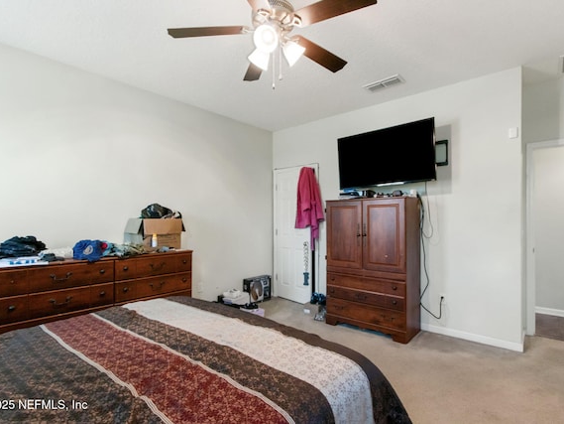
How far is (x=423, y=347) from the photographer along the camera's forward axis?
9.42 ft

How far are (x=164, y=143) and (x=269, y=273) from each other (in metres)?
2.59

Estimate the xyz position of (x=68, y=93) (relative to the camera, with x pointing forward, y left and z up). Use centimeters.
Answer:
(292, 206, 114)

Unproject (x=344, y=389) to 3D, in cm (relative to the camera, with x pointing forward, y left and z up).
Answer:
(113, -25, -70)

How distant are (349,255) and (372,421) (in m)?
2.26

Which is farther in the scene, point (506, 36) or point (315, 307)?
point (315, 307)

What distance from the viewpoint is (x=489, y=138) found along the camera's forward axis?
294 centimetres

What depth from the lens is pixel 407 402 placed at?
2.01 m

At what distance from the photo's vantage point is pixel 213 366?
4.00ft

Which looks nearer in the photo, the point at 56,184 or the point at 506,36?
the point at 506,36

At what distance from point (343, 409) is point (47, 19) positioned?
3.17 m

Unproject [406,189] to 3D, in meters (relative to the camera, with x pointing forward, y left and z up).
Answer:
(3.50, -1.54, 0.28)

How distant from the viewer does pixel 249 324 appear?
1.70 metres

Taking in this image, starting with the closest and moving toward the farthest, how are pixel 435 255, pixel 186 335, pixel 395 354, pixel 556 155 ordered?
pixel 186 335
pixel 395 354
pixel 435 255
pixel 556 155

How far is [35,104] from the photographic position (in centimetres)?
274

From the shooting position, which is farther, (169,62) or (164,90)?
(164,90)

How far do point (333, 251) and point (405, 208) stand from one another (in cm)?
101

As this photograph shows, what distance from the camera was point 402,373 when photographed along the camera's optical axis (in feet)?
7.81

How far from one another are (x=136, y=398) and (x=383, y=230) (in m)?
2.67

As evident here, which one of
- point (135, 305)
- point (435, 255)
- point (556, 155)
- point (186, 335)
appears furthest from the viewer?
point (556, 155)

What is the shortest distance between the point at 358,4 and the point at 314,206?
2.97 metres

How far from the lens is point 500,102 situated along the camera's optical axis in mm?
2870

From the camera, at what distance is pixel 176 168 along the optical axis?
12.2 ft
